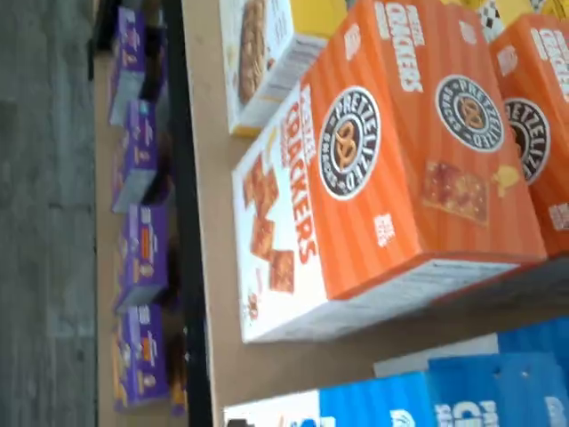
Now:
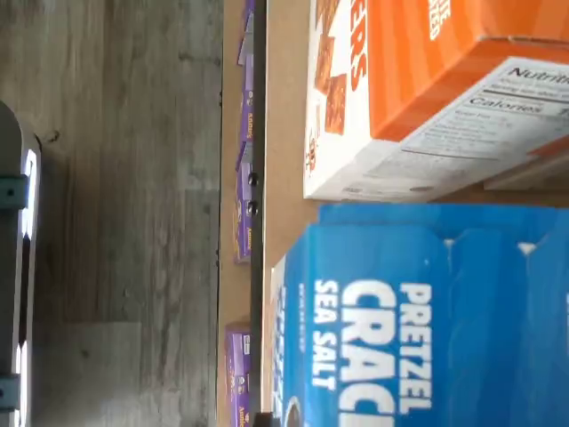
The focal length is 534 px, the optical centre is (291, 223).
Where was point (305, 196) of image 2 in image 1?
[244, 340]
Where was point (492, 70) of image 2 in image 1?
[421, 265]
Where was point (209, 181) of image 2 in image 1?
[82, 326]
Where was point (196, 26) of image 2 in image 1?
[66, 175]
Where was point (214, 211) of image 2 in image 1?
[89, 358]
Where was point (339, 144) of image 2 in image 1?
[288, 301]
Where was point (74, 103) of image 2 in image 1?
out of view
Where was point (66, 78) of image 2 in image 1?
out of view
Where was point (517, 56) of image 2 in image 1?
[436, 258]
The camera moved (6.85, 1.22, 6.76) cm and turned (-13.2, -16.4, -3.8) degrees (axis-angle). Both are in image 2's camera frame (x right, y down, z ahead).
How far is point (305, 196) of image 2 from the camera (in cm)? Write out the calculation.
In image 1: (244, 340)
Lens distortion: small
With the camera's turn undone = (244, 340) rotated by (13.2, 16.4, 3.8) degrees = (395, 217)
Parallax in x = 395 - 305 = 90 px
Pixels from centre = 395 - 291 = 104 px
Depth = (focal length × move right - pixels from centre × move ahead) / parallax = (534 × 6.85 - 104 × 6.76) / 90 = (3657.9 - 703.04) / 90 = 2954.86 / 90 = 32.8 cm
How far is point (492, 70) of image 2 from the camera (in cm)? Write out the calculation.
In image 1: (421, 265)
Lens distortion: small
With the camera's turn undone = (421, 265) rotated by (13.2, 16.4, 3.8) degrees = (603, 153)
Parallax in x = 603 - 492 = 111 px
Pixels from centre = 603 - 291 = 312 px
Depth = (focal length × move right - pixels from centre × move ahead) / parallax = (534 × 6.85 - 312 × 6.76) / 111 = (3657.9 - 2109.12) / 111 = 1548.78 / 111 = 14.0 cm
